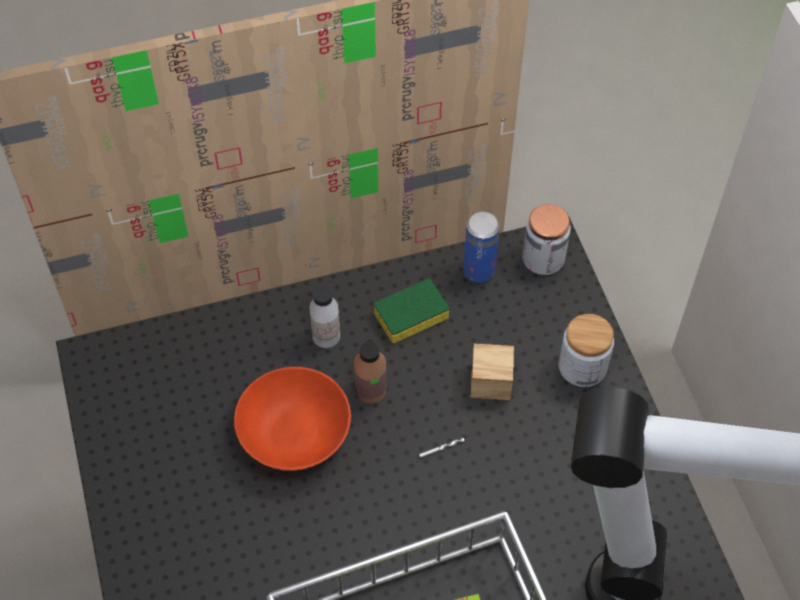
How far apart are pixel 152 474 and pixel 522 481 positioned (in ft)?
1.845

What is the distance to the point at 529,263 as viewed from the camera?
2.217 metres

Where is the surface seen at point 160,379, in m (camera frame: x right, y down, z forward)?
(-0.381, 0.126, 2.120)

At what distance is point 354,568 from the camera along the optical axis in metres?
1.847

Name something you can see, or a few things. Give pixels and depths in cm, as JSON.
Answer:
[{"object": "bottle", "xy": [370, 373], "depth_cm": 202.3}, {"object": "sponge", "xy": [411, 310], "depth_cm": 215.5}]

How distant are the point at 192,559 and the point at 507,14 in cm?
104.3

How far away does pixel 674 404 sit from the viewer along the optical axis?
2796 millimetres

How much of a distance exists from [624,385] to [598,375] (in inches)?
2.22

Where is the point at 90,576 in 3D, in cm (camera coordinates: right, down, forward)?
(-60.0, 53.6, 258.7)

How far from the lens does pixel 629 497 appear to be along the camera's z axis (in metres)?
1.619

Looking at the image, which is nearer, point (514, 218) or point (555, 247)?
point (555, 247)

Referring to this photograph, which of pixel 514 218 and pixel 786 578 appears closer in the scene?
pixel 786 578

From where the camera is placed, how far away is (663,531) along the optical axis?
1828mm

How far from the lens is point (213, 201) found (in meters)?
2.452

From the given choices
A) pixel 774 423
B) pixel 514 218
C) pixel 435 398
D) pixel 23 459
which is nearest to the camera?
pixel 435 398

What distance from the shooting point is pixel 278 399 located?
2.085 metres

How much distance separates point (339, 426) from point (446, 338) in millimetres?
243

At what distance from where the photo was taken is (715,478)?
2702 mm
